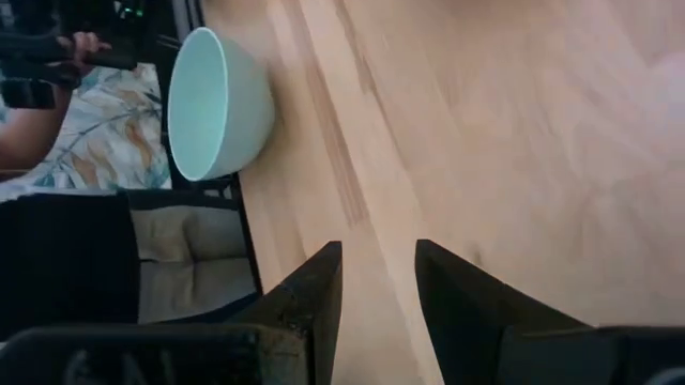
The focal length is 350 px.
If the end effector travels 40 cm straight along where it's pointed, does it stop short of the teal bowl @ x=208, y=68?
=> No
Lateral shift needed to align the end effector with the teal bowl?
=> Left 15.6 cm
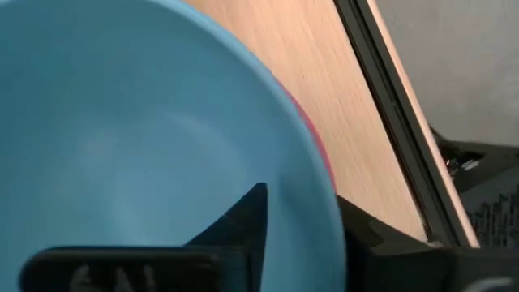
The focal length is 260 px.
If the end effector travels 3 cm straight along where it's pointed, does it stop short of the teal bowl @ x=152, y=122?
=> Yes
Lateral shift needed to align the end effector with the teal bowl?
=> Left 7.2 cm
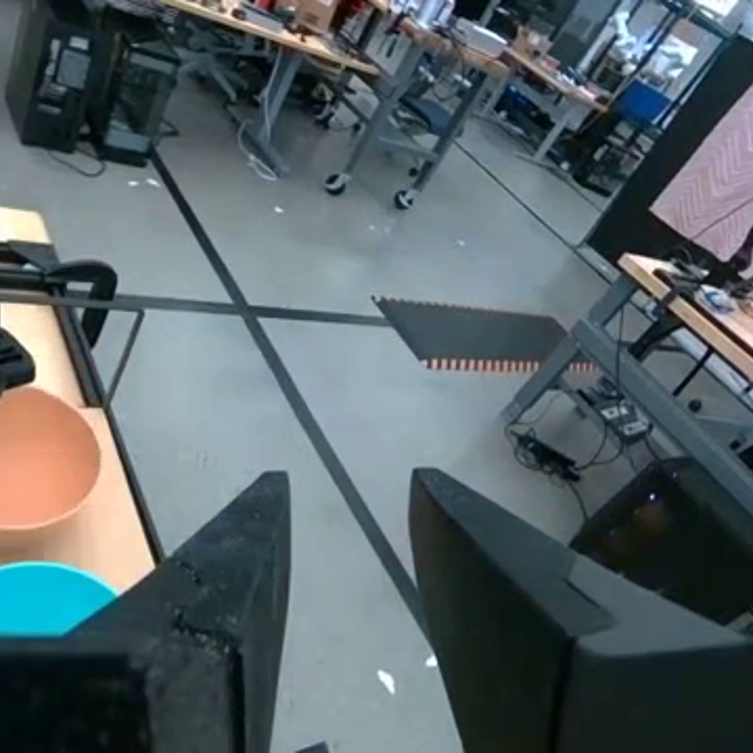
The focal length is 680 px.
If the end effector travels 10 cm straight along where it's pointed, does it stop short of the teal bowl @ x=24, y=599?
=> Yes
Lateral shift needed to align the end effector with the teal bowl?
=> Left 18.8 cm
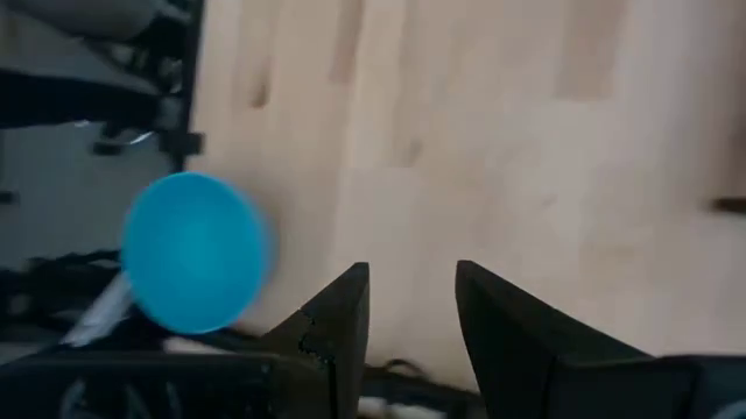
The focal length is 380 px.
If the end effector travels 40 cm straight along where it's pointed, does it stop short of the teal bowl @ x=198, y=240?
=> No
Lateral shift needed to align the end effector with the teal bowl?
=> Left 19.4 cm
